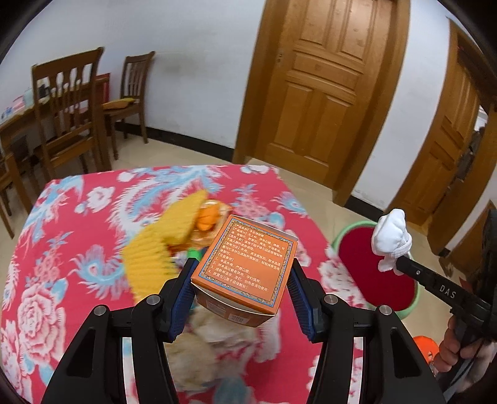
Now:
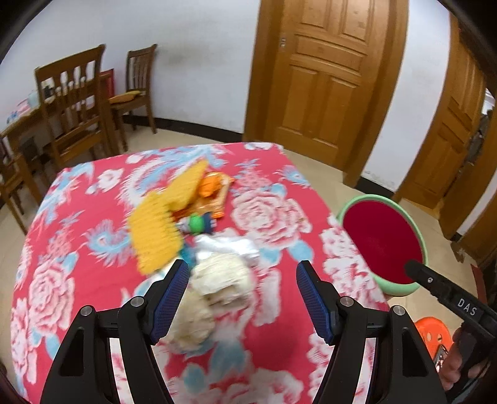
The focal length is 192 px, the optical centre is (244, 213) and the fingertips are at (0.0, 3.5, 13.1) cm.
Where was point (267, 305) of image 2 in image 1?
[268, 342]
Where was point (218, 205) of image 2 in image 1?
[216, 238]
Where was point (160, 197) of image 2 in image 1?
[157, 230]
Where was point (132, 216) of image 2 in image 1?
[125, 246]
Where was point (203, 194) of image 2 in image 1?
[202, 226]
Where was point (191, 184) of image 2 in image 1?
[190, 217]
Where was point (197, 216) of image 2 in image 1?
[195, 250]
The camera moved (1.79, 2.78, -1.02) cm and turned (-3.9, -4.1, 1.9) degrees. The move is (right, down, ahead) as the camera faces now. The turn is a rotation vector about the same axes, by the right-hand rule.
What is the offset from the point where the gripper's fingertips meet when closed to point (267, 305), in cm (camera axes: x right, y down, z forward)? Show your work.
Match in image 1: (268, 342)
Lens distortion: too large to triangulate
Estimated depth ≈ 19.0 cm
Right of the camera ≈ 2.5 cm
Down from the camera ≈ 9.9 cm
Offset = (right, down, depth) - fingertips = (2.5, 9.9, 19.0) - (0.0, 3.5, 13.1) = (2.5, 6.4, 5.9) cm
Would closing now pinch that exact spot? no
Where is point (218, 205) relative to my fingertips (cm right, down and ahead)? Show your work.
Match in image 1: (216, 238)
Lens distortion: small
Without the rotation = (216, 238) rotated by (3.9, 4.1, -1.9) degrees = (231, 225)
Disparity in y = 225 - 205 = 20 px
Pixels from centre = 225 - 213 = 12 px
Depth = (focal length × move down - pixels from centre × move ahead) / disparity = (192 × 2.78 - 12 × (-1.02)) / 20 = (533.76 - (-12.24)) / 20 = 546 / 20 = 27.3 cm
Right of the camera = (x - centre x) × depth / focal length = (218 - 244) × 27.3 / 192 = -3.7 cm
Down from the camera = (y - centre y) × depth / focal length = (205 - 213) × 27.3 / 192 = -1.1 cm
Offset = (right, down, depth) - fingertips = (-3.7, -1.1, 27.3) - (0.0, 3.5, 13.1) = (-3.7, -4.6, 14.2) cm
Would closing now pinch that exact spot? no
